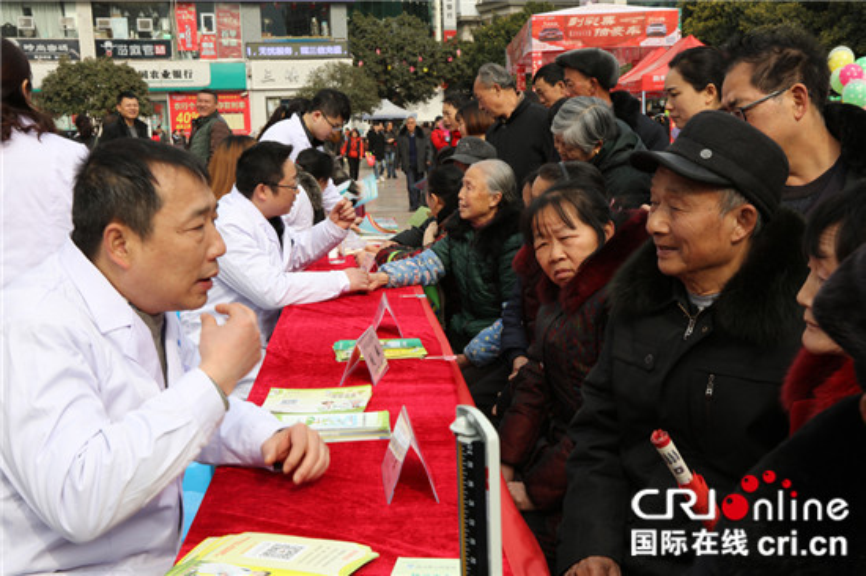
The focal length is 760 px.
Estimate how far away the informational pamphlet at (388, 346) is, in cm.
275.3
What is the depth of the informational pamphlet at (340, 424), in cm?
199.2
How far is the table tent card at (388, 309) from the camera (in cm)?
299.4
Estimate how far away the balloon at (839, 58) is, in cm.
734.6
